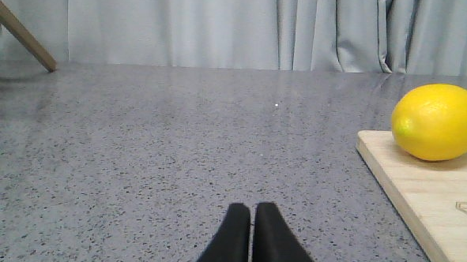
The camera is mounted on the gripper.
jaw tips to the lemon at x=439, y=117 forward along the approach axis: 7.4 inches.
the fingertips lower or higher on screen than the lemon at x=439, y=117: Lower.
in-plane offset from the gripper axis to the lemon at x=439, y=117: Right 5.9 inches, down 1.4 inches.
